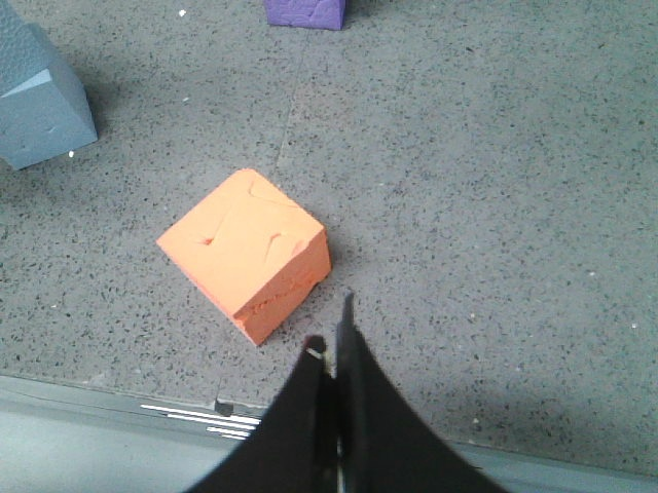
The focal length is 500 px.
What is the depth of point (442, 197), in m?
0.324
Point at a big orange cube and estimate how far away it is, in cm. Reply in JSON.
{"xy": [248, 245], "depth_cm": 25.1}
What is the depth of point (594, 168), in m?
0.325
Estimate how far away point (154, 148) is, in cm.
35.8
